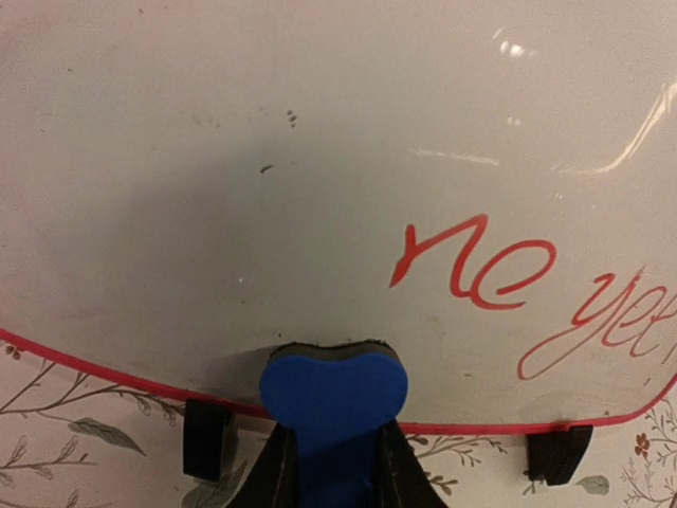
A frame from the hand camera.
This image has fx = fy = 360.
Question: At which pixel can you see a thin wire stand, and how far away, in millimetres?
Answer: Not in this picture

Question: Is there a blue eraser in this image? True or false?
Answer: True

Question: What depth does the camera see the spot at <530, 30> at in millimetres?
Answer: 62

